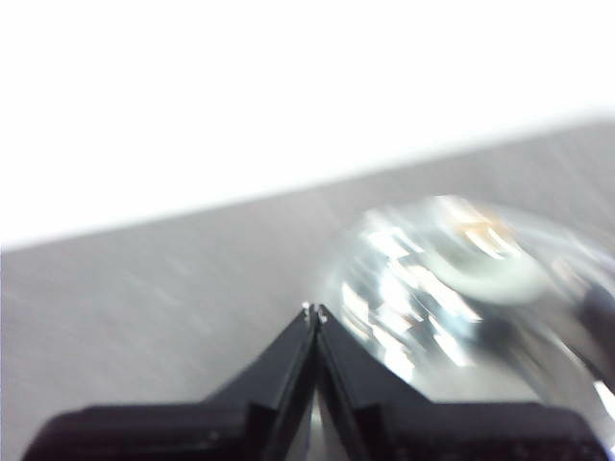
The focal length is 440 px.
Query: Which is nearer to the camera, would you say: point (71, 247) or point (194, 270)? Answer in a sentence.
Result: It looks like point (194, 270) is nearer.
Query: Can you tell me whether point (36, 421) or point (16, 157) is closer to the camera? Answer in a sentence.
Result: It looks like point (36, 421) is nearer.
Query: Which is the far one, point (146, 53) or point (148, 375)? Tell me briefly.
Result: Farther: point (146, 53)
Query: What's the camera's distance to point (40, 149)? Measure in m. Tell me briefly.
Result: Somewhere near 0.713 m.
